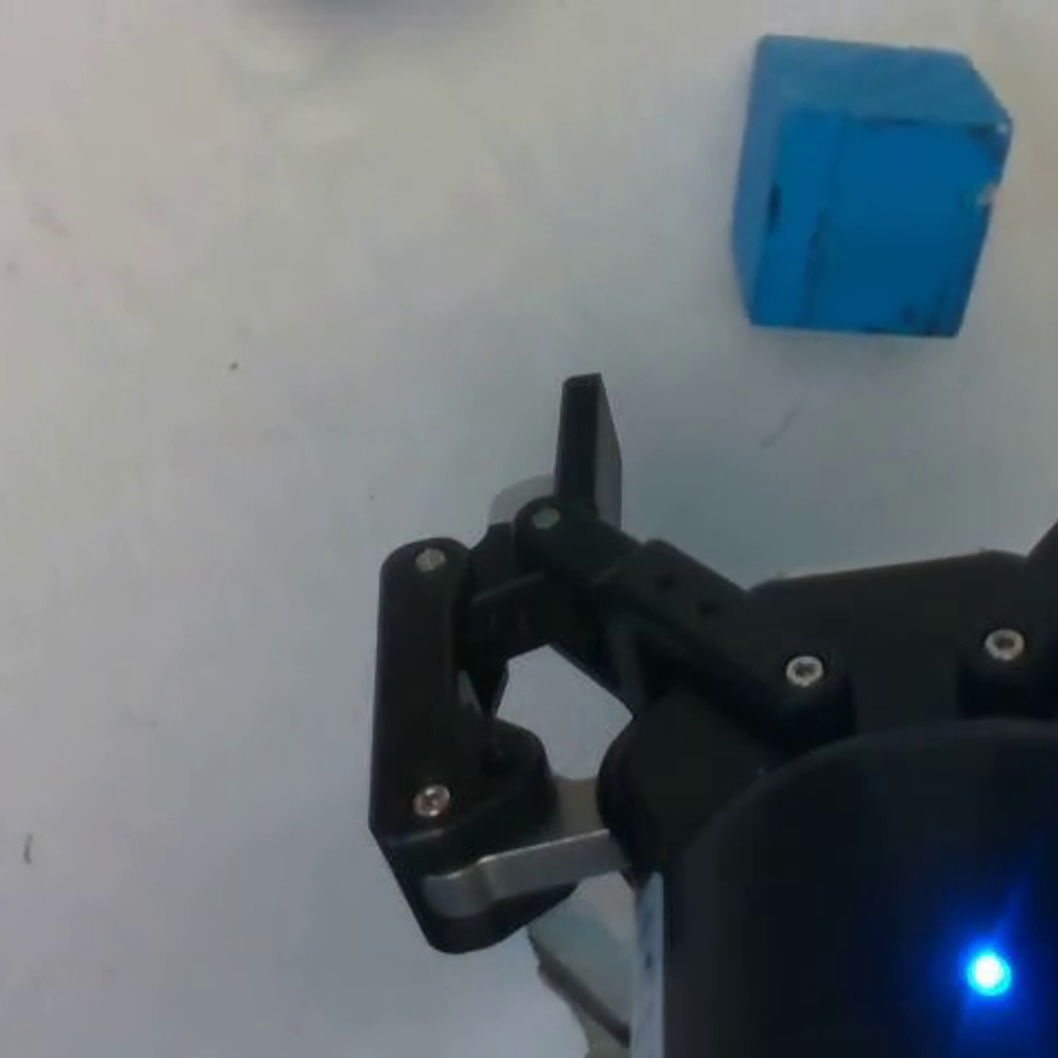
Is the breadth of the blue cube smaller than 8.4 cm?
a: Yes
b: No
a
